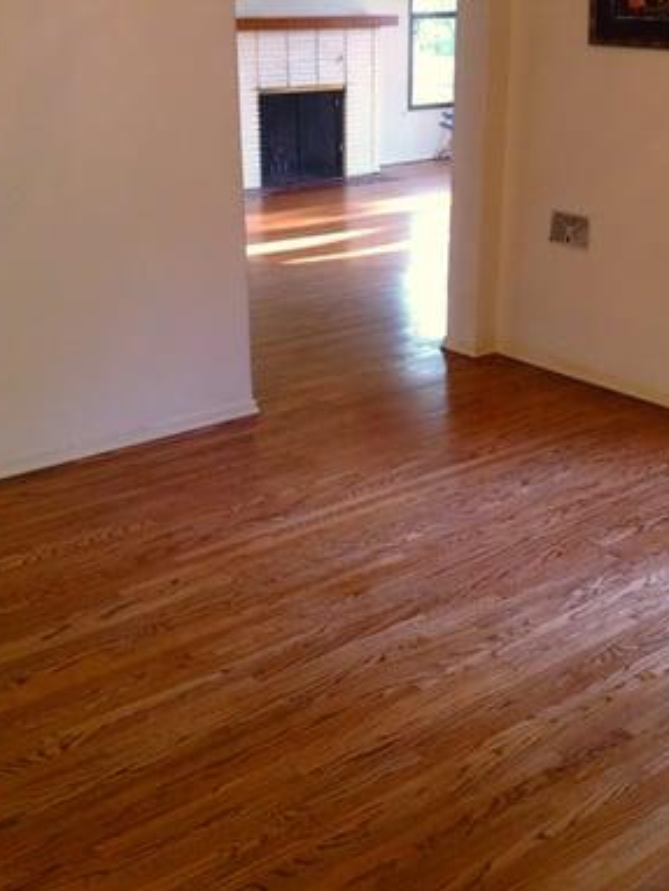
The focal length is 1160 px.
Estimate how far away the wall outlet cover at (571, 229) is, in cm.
451.2
